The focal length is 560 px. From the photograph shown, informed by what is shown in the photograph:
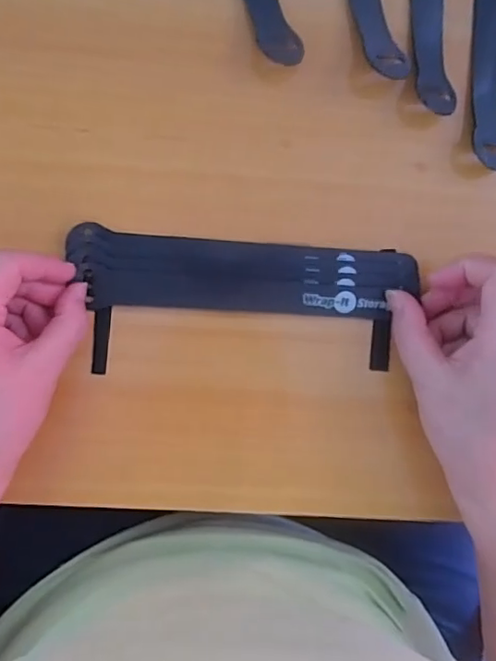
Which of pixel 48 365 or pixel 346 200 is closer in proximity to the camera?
pixel 48 365

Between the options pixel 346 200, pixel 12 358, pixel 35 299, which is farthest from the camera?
pixel 346 200

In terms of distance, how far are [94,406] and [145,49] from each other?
207mm

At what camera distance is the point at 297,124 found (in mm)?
323

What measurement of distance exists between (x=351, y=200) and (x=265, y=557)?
0.213 metres

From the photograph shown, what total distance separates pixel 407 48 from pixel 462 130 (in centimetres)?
5.8

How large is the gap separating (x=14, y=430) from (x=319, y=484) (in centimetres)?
17.2

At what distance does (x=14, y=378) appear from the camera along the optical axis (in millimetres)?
263

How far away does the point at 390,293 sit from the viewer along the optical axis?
320 millimetres

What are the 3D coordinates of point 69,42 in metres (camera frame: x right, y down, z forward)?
(-0.102, -0.165, 0.308)

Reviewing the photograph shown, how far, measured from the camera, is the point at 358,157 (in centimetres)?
32.7

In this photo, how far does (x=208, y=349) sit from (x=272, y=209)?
91mm

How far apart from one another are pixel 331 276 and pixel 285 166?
6.9 centimetres

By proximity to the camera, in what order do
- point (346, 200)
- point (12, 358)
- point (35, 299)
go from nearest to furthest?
point (12, 358) → point (35, 299) → point (346, 200)

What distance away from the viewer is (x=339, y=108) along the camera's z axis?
329 millimetres

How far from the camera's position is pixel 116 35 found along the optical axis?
31.0 centimetres

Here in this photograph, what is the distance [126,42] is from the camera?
0.310m

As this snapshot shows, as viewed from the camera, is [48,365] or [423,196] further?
[423,196]

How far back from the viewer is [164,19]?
313 millimetres

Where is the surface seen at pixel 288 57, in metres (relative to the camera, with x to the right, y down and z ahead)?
(0.023, -0.155, 0.311)

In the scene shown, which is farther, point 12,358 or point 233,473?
point 233,473

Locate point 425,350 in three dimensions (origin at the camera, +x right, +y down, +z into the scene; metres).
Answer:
(0.094, 0.010, 0.300)

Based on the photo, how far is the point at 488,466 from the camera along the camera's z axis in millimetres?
282
